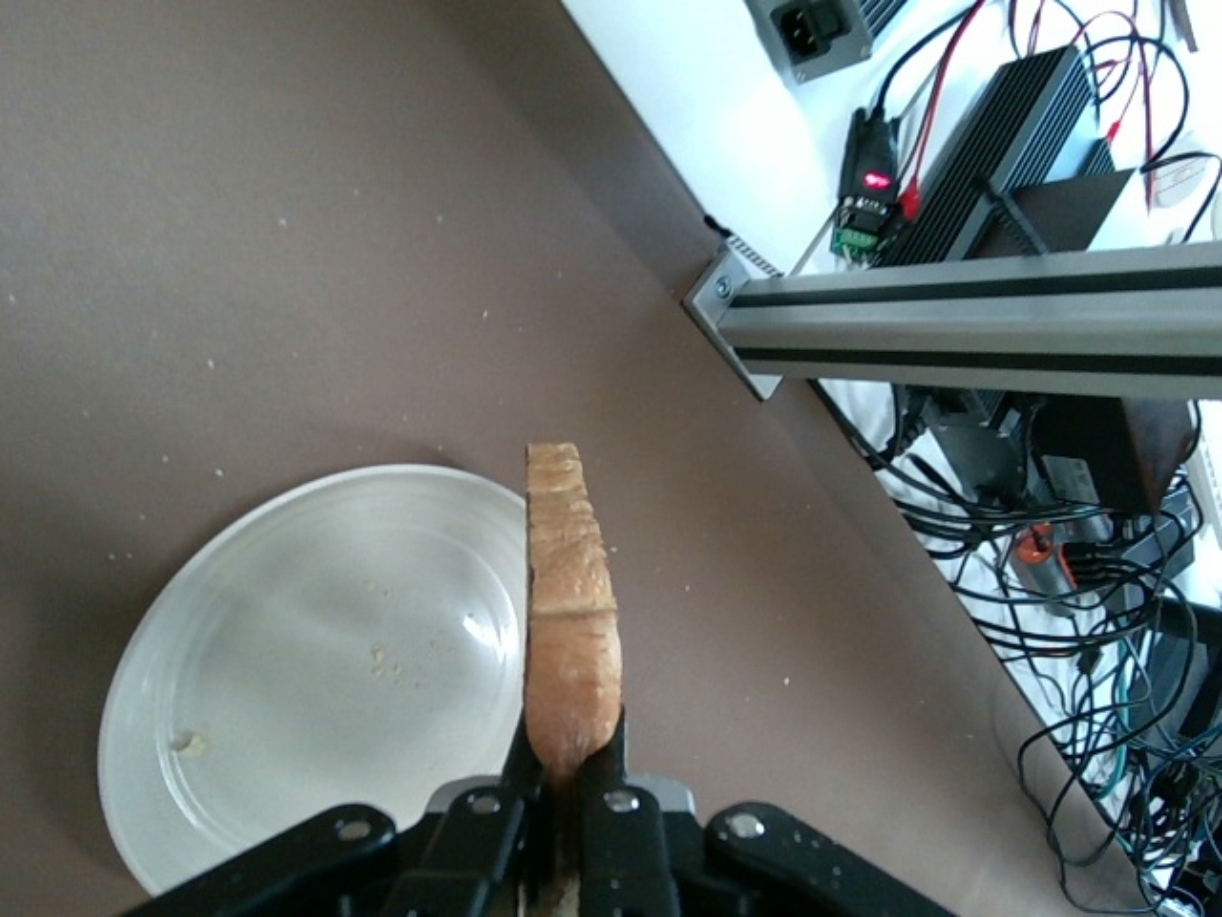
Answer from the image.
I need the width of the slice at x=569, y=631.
17 millimeters
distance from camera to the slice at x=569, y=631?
138 millimeters
